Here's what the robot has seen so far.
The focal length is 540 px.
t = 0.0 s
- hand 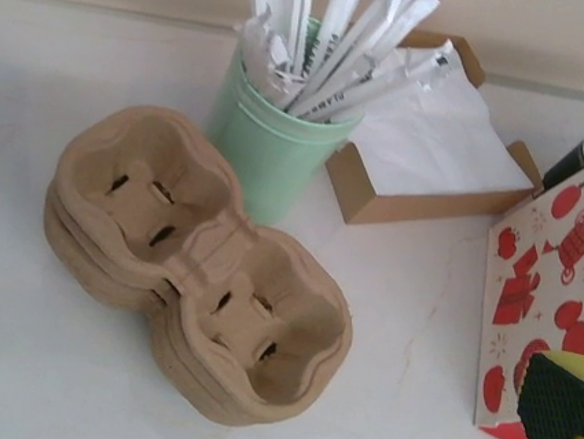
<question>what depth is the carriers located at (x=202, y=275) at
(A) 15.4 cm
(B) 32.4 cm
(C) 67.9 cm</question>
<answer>B</answer>
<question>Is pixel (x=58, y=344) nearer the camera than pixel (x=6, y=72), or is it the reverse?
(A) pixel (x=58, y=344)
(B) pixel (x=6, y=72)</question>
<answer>A</answer>
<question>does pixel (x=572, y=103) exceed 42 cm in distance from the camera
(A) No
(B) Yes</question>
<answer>B</answer>
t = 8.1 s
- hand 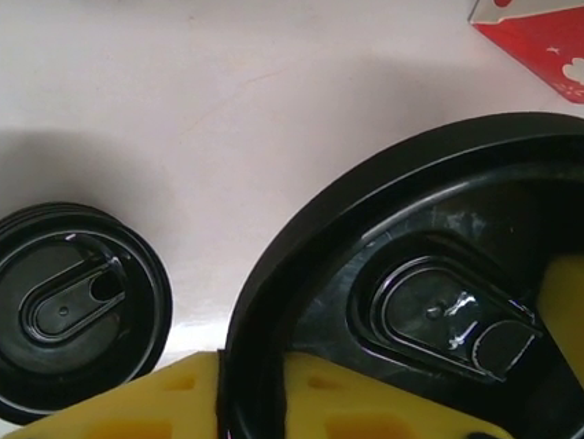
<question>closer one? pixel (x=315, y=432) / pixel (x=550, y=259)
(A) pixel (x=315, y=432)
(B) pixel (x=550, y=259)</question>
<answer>A</answer>
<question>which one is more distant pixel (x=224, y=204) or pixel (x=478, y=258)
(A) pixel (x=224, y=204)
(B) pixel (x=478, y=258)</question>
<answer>A</answer>
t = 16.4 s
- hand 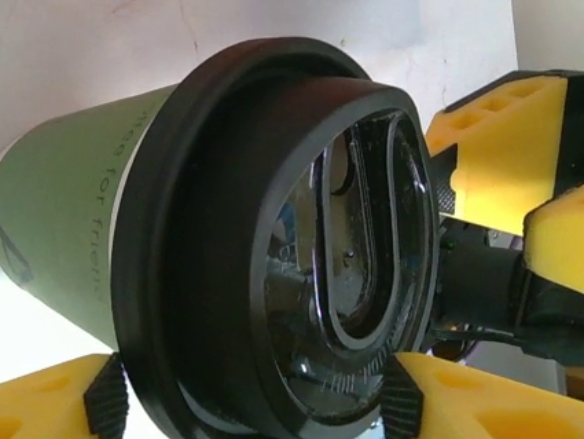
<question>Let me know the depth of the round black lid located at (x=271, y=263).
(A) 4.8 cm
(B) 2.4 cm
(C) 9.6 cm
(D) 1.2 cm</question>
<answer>C</answer>
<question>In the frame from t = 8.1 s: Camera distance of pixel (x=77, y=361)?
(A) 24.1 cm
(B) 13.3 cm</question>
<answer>A</answer>
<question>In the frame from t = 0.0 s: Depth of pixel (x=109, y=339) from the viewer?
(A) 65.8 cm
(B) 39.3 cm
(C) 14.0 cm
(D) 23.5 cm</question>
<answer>B</answer>
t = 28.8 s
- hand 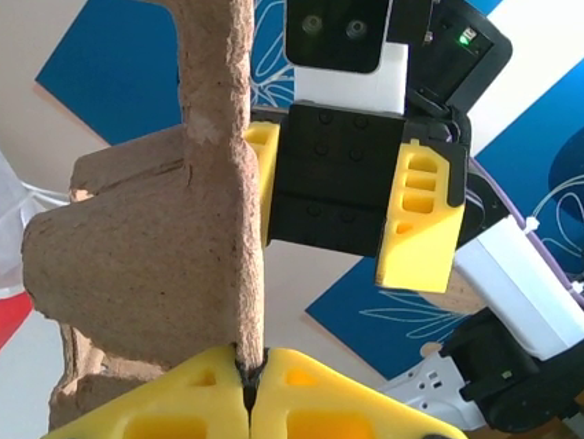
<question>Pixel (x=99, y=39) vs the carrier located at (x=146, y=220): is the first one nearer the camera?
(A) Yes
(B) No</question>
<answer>B</answer>
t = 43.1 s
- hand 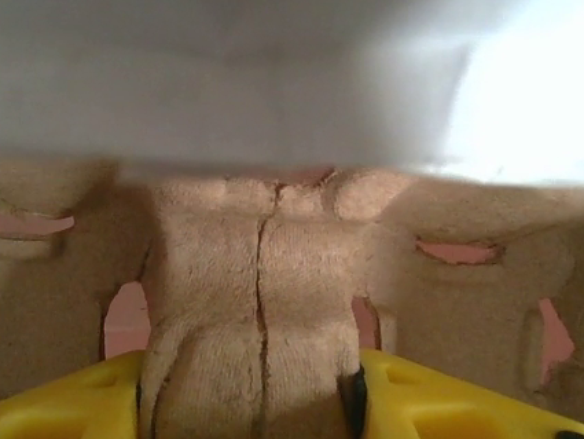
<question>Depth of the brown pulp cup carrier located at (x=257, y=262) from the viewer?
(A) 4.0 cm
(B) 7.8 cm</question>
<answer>B</answer>
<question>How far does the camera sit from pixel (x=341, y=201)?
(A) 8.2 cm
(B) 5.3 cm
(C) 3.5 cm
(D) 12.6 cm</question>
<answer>A</answer>
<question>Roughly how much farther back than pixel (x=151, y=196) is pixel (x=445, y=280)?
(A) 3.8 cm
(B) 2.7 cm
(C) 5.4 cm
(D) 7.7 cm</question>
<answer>A</answer>
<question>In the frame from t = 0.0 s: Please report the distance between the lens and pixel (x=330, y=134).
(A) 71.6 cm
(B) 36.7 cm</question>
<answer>B</answer>
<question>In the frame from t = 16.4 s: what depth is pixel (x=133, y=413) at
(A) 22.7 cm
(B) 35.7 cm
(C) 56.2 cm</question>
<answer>A</answer>
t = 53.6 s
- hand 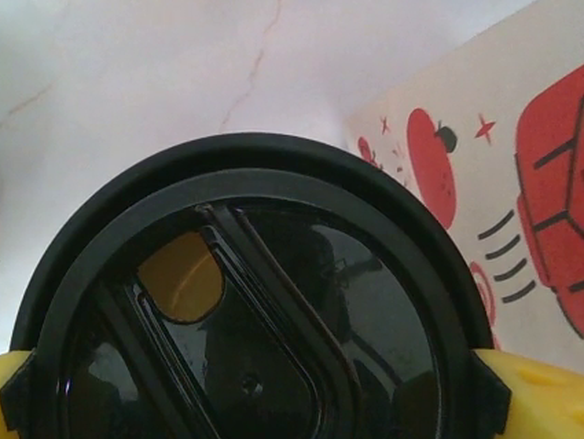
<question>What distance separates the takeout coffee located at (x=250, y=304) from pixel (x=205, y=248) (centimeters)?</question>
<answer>1.2 cm</answer>
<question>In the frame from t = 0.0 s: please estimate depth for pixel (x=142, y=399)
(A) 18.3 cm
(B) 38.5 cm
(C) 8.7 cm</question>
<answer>B</answer>
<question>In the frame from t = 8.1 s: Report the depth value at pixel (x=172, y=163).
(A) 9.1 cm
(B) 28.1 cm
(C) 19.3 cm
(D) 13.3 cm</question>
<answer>B</answer>
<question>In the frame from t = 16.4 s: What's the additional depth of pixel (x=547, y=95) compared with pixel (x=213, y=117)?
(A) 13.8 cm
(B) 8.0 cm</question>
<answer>B</answer>
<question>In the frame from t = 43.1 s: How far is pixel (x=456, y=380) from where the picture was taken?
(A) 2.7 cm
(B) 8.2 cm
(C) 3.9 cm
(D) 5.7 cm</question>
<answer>B</answer>
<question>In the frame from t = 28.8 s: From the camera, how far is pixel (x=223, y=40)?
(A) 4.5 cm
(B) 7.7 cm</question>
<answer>B</answer>
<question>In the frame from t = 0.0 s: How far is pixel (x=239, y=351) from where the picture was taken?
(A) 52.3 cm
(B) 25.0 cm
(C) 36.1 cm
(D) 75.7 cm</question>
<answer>C</answer>
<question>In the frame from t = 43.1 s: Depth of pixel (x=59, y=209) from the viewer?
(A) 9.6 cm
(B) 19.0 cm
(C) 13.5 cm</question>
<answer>A</answer>
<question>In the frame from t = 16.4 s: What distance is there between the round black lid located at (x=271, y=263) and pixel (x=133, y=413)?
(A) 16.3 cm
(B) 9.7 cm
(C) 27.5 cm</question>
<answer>A</answer>
